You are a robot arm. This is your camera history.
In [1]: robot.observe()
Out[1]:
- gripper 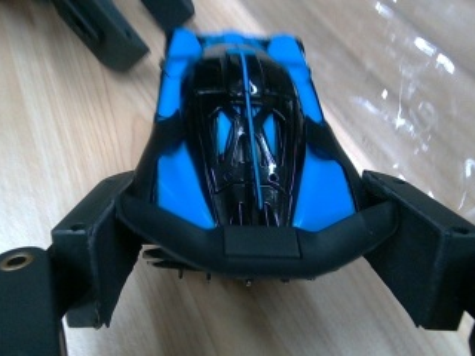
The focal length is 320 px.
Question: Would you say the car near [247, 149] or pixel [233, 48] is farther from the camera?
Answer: Pixel [233, 48]

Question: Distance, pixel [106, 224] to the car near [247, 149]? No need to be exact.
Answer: 40 mm

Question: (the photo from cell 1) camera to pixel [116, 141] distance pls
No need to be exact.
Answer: 146 mm

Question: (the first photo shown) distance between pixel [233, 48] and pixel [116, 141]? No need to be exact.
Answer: 73 mm

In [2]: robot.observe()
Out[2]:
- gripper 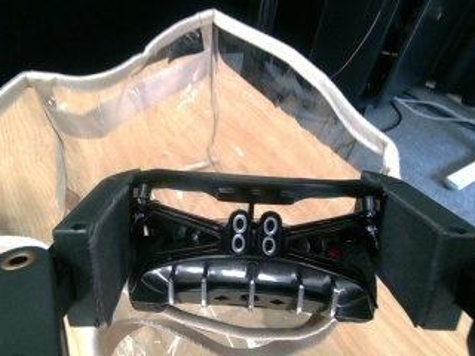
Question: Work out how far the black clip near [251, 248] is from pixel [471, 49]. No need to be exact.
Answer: 2137 mm

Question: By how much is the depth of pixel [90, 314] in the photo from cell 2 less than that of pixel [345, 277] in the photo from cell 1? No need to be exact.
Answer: 59 mm

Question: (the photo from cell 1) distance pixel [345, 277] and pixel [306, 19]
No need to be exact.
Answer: 172 mm

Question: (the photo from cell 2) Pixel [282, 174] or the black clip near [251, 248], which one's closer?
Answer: The black clip near [251, 248]

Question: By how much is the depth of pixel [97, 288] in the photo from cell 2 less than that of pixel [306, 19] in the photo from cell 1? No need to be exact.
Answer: 152 mm

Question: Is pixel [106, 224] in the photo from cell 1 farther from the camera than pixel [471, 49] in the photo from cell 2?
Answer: No

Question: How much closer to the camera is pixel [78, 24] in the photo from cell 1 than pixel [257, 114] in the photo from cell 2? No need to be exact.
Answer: 412 mm

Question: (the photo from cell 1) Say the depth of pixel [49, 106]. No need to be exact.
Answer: 151 mm

